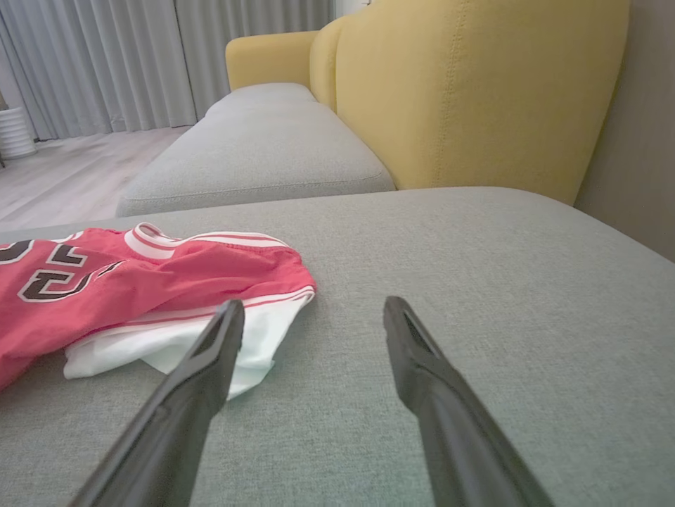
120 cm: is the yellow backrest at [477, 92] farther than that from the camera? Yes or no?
no
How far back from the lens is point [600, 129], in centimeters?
around 62.4 cm
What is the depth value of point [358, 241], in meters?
around 0.338 m
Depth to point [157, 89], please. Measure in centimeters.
around 331.6 cm
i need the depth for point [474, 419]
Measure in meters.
around 0.068 m
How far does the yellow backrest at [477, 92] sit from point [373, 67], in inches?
around 16.7 in
